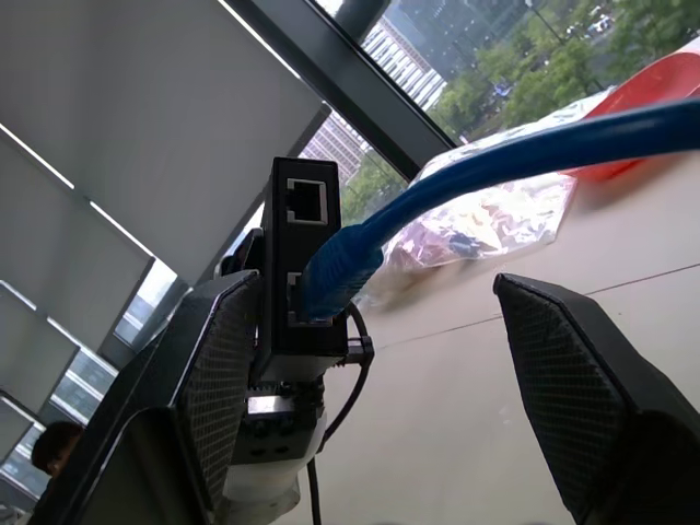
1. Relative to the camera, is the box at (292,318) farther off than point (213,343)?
Yep.
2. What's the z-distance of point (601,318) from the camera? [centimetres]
Around 7.3 centimetres.
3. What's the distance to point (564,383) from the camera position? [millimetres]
I'd estimate 73 millimetres.
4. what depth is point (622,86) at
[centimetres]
I'd estimate 44.0 centimetres.
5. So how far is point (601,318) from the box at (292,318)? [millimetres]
70 millimetres
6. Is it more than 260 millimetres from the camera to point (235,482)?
Nope.
